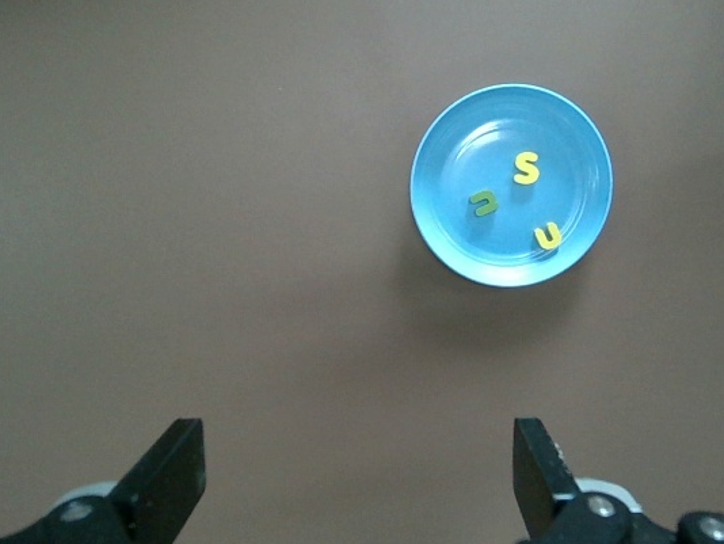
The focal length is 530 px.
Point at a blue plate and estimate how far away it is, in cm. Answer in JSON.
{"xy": [468, 151], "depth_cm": 52.3}
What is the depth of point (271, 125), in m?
0.53
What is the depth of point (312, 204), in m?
0.54
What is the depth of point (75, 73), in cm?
52.4
